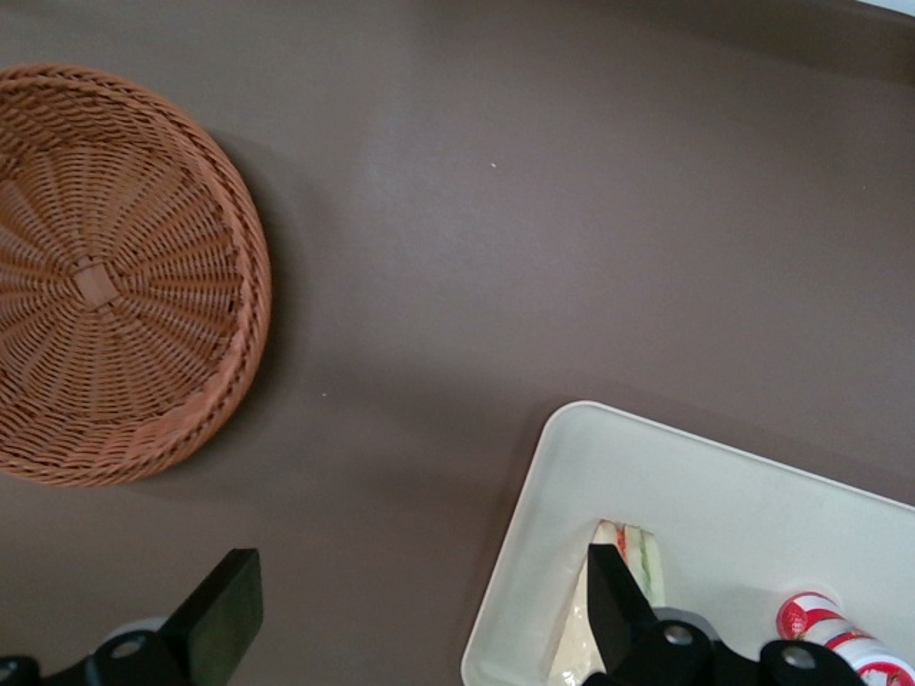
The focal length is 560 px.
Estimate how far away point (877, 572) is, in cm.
43.5
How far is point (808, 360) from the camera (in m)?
0.425
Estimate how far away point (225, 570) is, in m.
0.131
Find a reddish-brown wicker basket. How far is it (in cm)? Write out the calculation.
Position in the image: (135, 267)
Endpoints: (135, 85), (135, 478)
Span in pixels = 478 - 85 = 393 px
Actual span ≈ 27.2 cm
Depth = focal length · actual span / span in pixels = 560 · 27.2 / 393 = 38.8 cm
